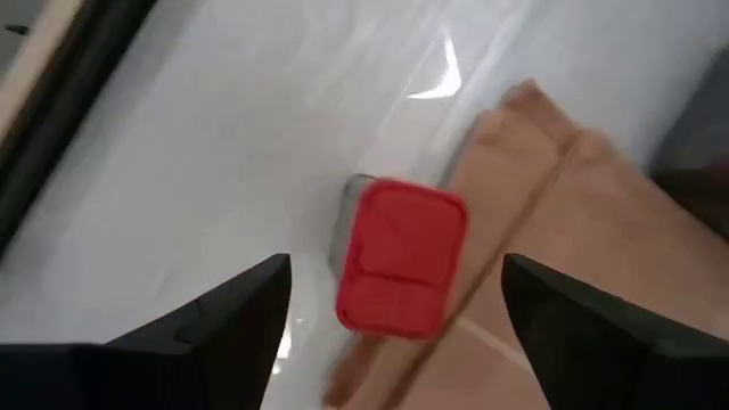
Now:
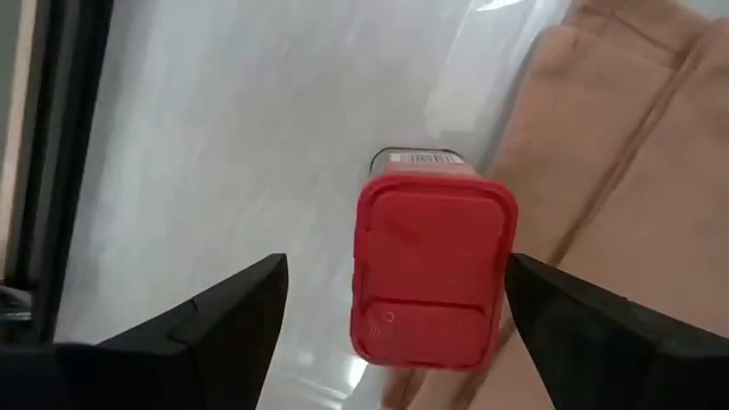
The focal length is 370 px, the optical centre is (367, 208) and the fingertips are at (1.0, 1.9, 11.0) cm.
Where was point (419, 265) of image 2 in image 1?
[400, 248]
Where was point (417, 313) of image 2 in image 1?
[394, 285]
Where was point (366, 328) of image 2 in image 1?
[351, 297]
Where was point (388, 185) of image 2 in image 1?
[386, 186]
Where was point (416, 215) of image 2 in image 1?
[402, 209]
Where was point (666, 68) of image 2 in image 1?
[556, 154]
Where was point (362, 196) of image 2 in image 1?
[364, 192]
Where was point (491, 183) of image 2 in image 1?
[454, 196]
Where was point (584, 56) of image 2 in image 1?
[508, 134]
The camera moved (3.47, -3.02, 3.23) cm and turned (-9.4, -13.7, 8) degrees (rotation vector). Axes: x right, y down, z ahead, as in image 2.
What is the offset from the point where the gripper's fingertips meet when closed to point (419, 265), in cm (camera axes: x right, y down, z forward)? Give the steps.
Match in image 1: (400, 248)
Lens distortion: small
Corrected for the turn = (400, 248) rotated by (9.4, 13.7, -8) degrees = (494, 176)
Disparity in y = 176 - 265 = -89 px
Pixels from centre = 176 - 208 = -32 px
Depth = (focal length * move down - pixels from centre * move ahead) / disparity = (370 * (-3.02) - (-32) * 3.23) / (-89) = (-1117.4 - (-103.36)) / (-89) = -1014.04 / (-89) = 11.4 cm
Right of the camera = (x - centre x) * depth / focal length = (419 - 367) * 11.4 / 370 = 1.6 cm
Down from the camera = (y - centre y) * depth / focal length = (265 - 208) * 11.4 / 370 = 1.8 cm
Offset = (right, down, depth) - fingertips = (1.6, 1.8, 11.4) - (1.0, 1.9, 11.0) = (0.6, -0.1, 0.4) cm
Between the fingers? maybe
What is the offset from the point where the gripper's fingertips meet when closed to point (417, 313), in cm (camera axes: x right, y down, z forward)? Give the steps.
Match in image 1: (394, 285)
Lens distortion: small
Corrected for the turn = (394, 285) rotated by (9.4, 13.7, -8) degrees = (491, 214)
Disparity in y = 214 - 313 = -99 px
Pixels from centre = 214 - 208 = 6 px
Depth = (focal length * move down - pixels from centre * move ahead) / disparity = (370 * (-3.02) - 6 * 3.23) / (-99) = (-1117.4 - 19.38) / (-99) = -1136.78 / (-99) = 11.5 cm
Right of the camera = (x - centre x) * depth / focal length = (417 - 367) * 11.5 / 370 = 1.6 cm
Down from the camera = (y - centre y) * depth / focal length = (313 - 208) * 11.5 / 370 = 3.3 cm
Offset = (right, down, depth) - fingertips = (1.6, 3.3, 11.5) - (1.0, 1.9, 11.0) = (0.6, 1.4, 0.5) cm
Between the fingers? maybe
